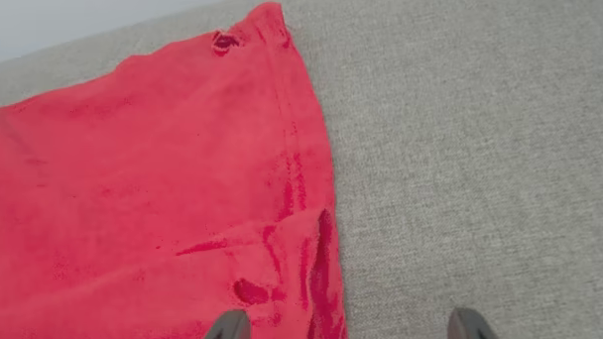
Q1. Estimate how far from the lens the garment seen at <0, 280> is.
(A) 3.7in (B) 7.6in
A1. B

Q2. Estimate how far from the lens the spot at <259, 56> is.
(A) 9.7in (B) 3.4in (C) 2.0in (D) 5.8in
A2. A

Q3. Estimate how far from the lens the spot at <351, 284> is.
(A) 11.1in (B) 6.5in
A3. B

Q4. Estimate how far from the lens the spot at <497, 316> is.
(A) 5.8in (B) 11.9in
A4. A

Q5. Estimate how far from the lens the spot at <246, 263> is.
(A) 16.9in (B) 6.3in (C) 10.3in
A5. B

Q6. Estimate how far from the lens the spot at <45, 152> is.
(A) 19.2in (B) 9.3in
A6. B

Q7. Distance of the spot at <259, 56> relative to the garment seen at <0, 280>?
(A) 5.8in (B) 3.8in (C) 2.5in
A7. A

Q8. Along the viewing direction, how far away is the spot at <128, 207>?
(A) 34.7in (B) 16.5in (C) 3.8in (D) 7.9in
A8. D

